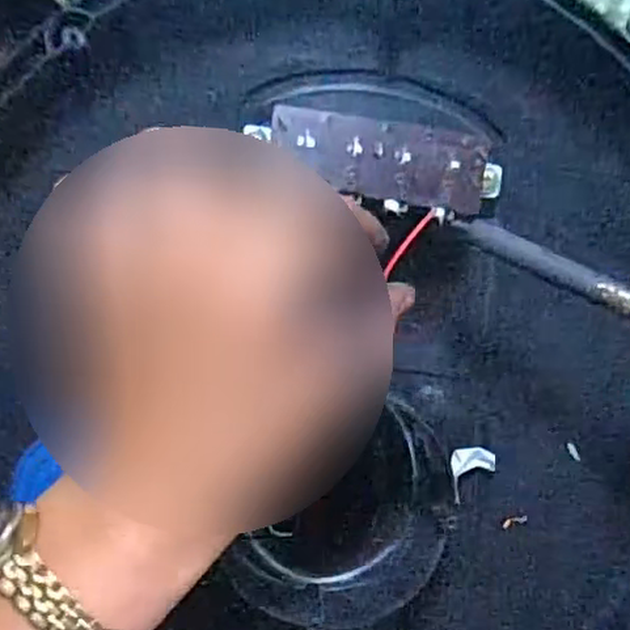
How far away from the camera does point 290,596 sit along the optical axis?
0.326 metres

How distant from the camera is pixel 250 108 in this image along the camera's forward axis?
1.071ft

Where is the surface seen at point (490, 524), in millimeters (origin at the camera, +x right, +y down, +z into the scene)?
(78, 94, 329)

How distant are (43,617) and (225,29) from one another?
0.219m

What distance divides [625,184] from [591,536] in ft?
0.469

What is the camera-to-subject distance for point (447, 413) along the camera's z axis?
1.111 ft

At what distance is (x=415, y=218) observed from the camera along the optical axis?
0.302 m

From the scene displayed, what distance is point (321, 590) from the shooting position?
0.329 meters

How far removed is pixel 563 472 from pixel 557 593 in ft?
0.172

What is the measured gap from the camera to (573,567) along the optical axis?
314mm

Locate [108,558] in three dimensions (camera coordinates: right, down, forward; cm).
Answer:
(-5.9, 7.0, 21.5)

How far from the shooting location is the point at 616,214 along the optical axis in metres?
0.314

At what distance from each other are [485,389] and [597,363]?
48 millimetres

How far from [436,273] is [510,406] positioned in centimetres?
6.6

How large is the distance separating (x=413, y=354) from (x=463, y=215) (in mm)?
69

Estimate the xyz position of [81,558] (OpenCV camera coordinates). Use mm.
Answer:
(-66, 70, 213)

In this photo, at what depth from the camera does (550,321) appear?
1.083ft

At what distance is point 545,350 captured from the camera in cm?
33.1
